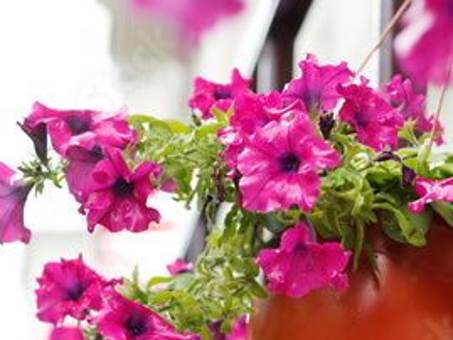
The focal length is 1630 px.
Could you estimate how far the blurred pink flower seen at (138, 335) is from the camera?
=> ~1143 mm.
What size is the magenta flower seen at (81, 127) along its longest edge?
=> ~80 mm.
